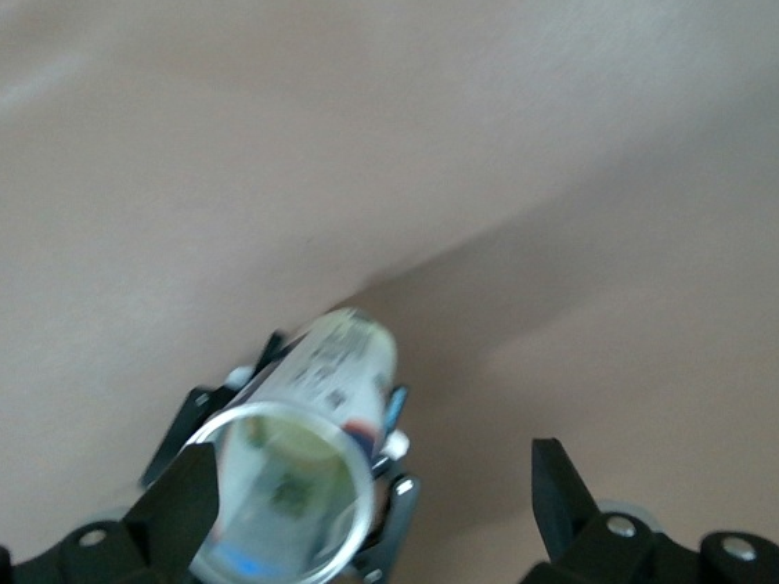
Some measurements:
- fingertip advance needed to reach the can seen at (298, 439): 3.1 in.
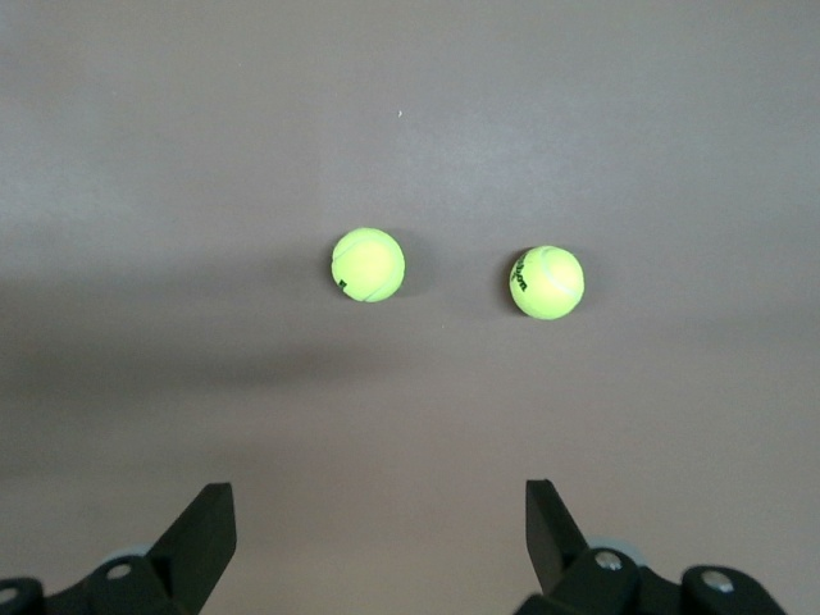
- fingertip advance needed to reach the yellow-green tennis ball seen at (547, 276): 11.0 in.
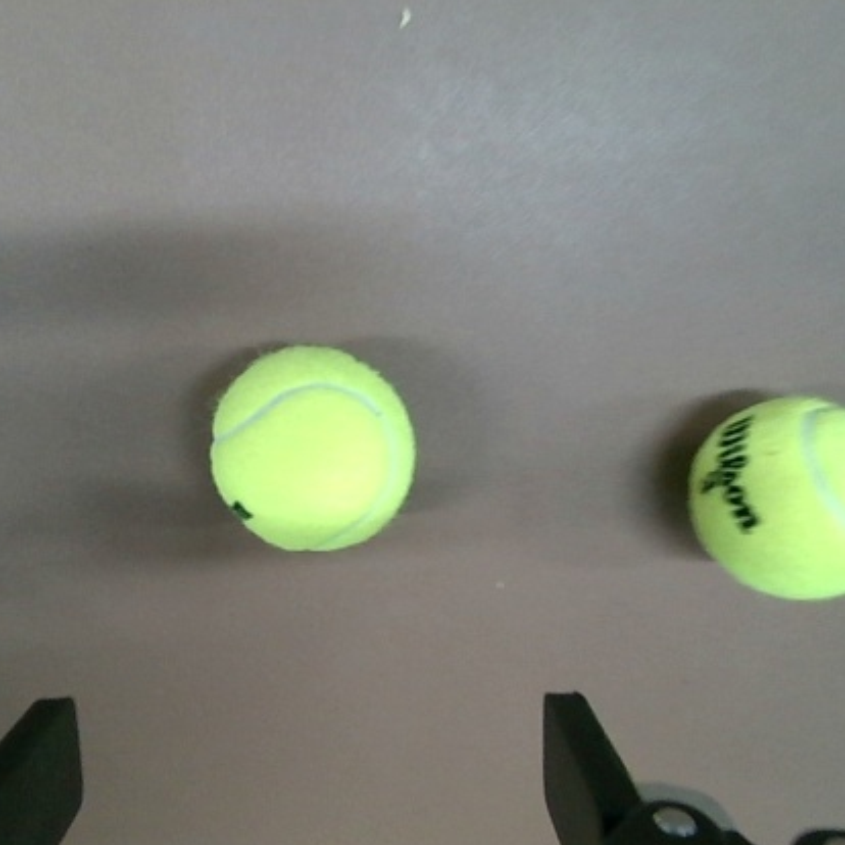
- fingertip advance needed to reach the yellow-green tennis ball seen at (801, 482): 3.3 in.
